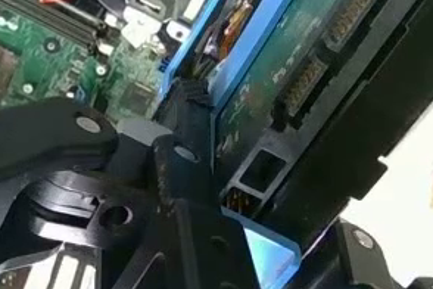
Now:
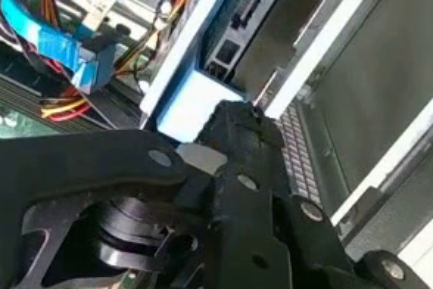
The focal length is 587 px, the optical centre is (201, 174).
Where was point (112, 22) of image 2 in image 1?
out of view
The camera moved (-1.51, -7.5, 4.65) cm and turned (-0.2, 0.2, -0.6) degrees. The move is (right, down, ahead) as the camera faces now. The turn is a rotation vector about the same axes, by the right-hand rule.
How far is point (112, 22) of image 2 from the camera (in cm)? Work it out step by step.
Same point in image 1: out of view, so can't triangulate
Depth ≈ 33.9 cm
